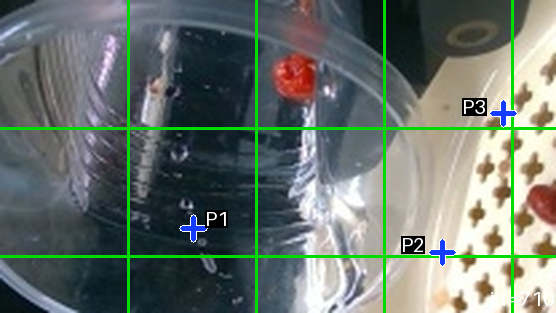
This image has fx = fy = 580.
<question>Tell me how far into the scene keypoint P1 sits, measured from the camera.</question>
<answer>119 mm.</answer>
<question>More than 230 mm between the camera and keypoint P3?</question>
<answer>No.</answer>
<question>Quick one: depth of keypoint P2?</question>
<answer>168 mm.</answer>
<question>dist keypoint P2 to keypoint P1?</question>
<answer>82 mm.</answer>
